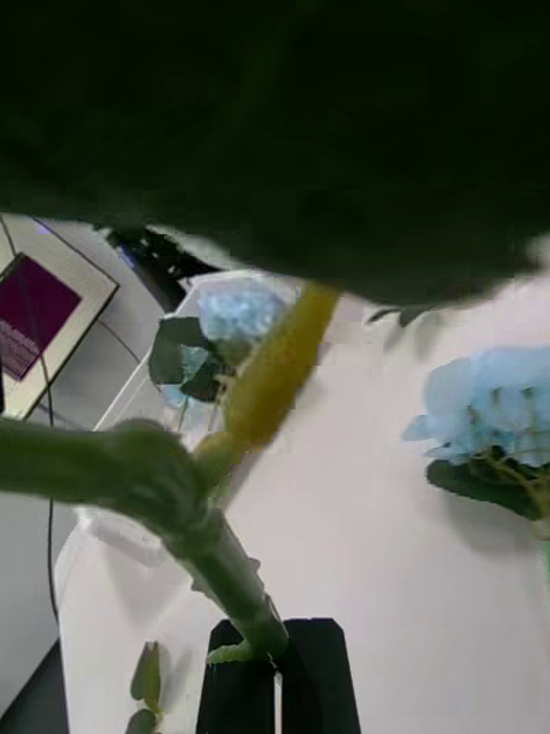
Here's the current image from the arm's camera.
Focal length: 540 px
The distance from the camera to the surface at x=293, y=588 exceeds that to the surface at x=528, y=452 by fourteen centimetres.
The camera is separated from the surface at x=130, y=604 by sixty-six centimetres.
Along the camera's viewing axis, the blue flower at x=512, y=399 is thirty-two centimetres out.
